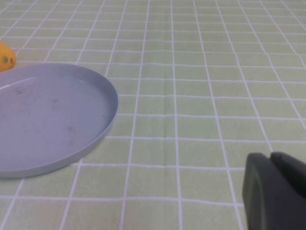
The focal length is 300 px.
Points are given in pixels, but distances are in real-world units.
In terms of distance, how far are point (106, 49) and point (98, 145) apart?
23.9cm

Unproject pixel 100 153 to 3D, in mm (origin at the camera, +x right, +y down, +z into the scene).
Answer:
(-55, 41, 318)

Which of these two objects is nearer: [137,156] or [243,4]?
[137,156]

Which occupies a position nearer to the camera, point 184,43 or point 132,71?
point 132,71

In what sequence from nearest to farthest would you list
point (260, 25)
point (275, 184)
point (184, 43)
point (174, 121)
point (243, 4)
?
point (275, 184) → point (174, 121) → point (184, 43) → point (260, 25) → point (243, 4)

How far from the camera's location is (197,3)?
0.711m

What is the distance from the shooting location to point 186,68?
1.542 feet

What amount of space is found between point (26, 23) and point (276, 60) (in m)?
0.472

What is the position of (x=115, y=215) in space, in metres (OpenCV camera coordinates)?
(-0.032, 0.087, 0.262)

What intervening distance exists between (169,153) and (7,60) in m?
0.261

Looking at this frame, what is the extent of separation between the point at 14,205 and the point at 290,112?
33.1 centimetres

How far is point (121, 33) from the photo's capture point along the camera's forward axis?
1.875ft

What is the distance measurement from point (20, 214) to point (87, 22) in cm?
44.4

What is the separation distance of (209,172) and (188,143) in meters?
0.045

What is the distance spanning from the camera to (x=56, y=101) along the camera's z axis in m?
0.385

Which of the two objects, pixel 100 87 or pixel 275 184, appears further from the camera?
pixel 100 87

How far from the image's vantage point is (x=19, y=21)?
60.9cm

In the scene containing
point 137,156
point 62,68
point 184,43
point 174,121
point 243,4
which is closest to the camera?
point 137,156

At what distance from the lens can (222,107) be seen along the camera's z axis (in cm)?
38.9

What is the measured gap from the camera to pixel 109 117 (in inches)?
14.09

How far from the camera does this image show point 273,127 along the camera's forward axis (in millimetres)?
362

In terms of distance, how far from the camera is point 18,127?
1.131 feet

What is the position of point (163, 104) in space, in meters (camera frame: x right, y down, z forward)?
(0.014, -0.014, 0.392)
